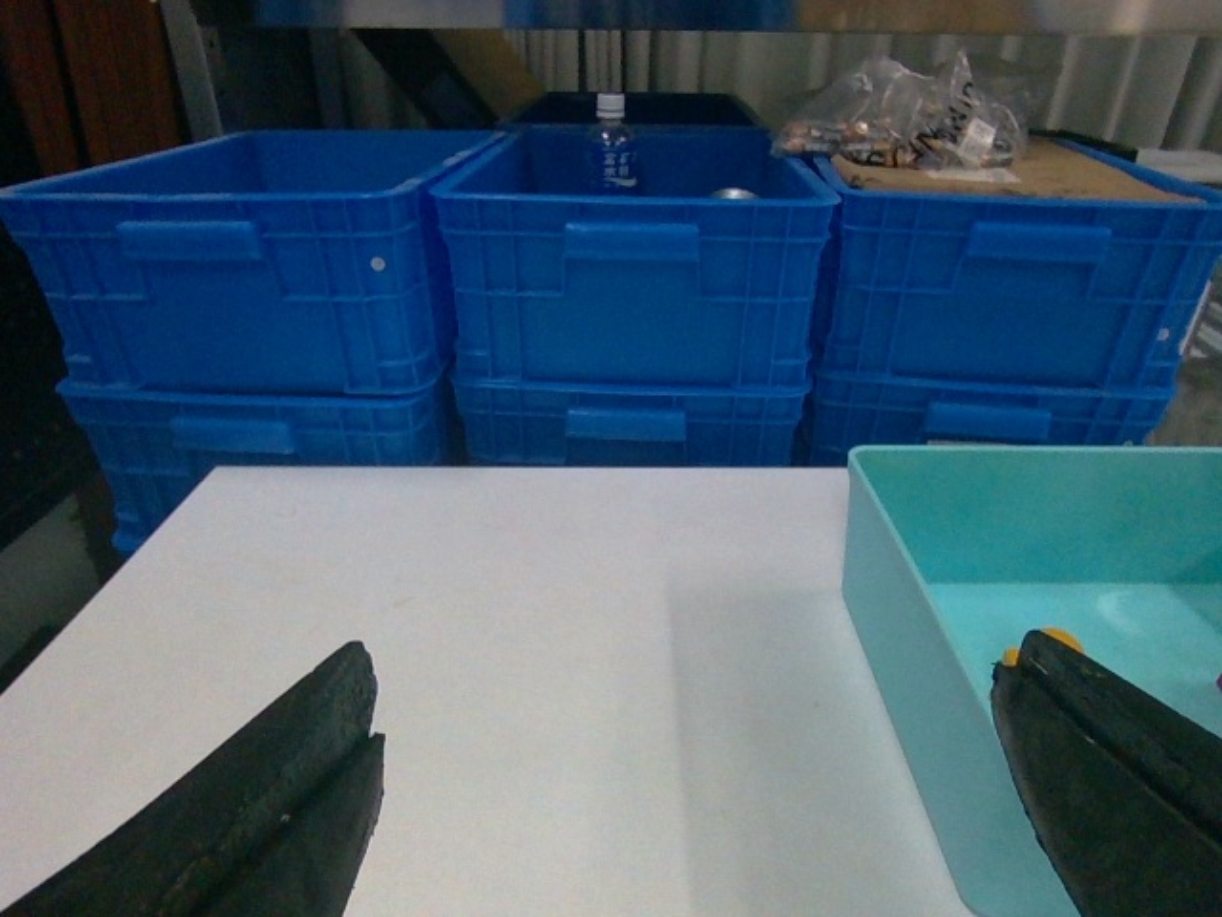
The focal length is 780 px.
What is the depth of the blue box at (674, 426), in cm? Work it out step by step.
Actual size ~ 29.1 cm
Opposite edges: (463, 421), (793, 430)
Size in the image = sqrt((793 - 463)**2 + (430 - 421)**2) = 330 px
Distance from the camera = focal length * actual size / size in the image = 780 * 29.1 / 330 = 68.8 cm
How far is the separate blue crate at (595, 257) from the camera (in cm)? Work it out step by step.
Actual size ~ 28.8 cm
Opposite edges: (451, 257), (818, 257)
Size in the image = 818 - 451 = 367 px
Distance from the camera = focal length * actual size / size in the image = 780 * 28.8 / 367 = 61.2 cm
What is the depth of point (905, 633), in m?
0.37
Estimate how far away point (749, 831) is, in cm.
35.1
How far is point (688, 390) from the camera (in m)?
0.66
